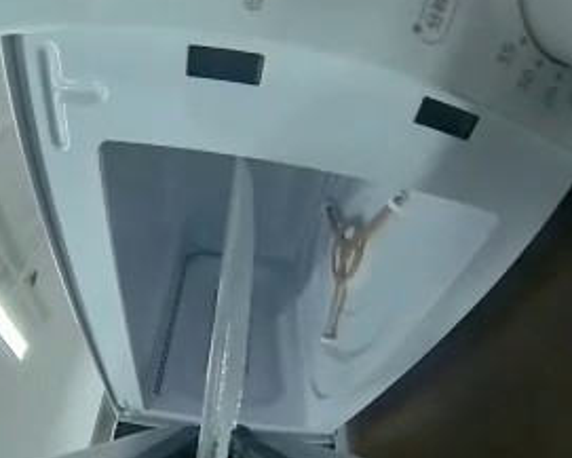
[request] I'd like to know the distance between the spot at pixel (1,414) and the spot at pixel (87,216).
A: 470.4 centimeters
B: 794.1 centimeters
[reply] A
[request] Quick sanity check: the spot at pixel (28,216) more than 200 centimeters out from the camera?
A: No
B: Yes
[reply] B
[request] Which is further off, the spot at pixel (87,216) or the spot at pixel (55,55)?
A: the spot at pixel (55,55)
B: the spot at pixel (87,216)
[reply] B
[request] Please compare the spot at pixel (129,393) and the spot at pixel (104,119) and say which is nearer to the camera.
A: the spot at pixel (129,393)
B: the spot at pixel (104,119)
[reply] B
[request] Work out how far the spot at pixel (7,235) is from the camera's viewpoint.
A: 102.1 centimeters
B: 172.9 centimeters
C: 292.8 centimeters
[reply] C
[request] What's the spatial distance between the spot at pixel (129,393) and the spot at pixel (7,235)?
A: 205.5 centimeters
B: 102.2 centimeters
C: 413.2 centimeters
[reply] C
[request] At what distance from the camera does the spot at pixel (1,414) appear?
A: 107.0 centimeters
B: 164.5 centimeters
C: 388.4 centimeters
D: 252.8 centimeters
[reply] D
